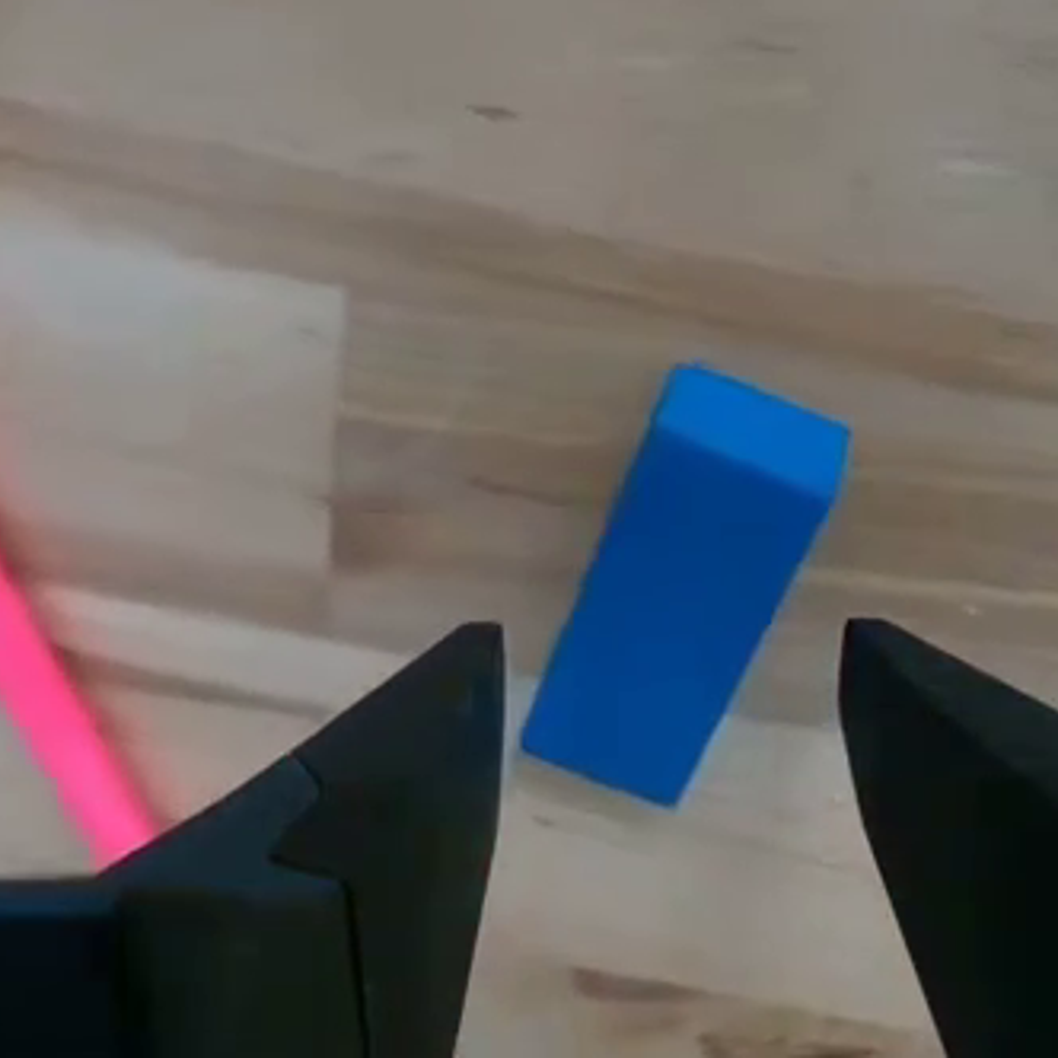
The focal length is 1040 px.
Does the blue eraser come in wider than 0.05 m? Return a boolean.
False

which way must the blue eraser travel sideways to end up centred in the photo?
left

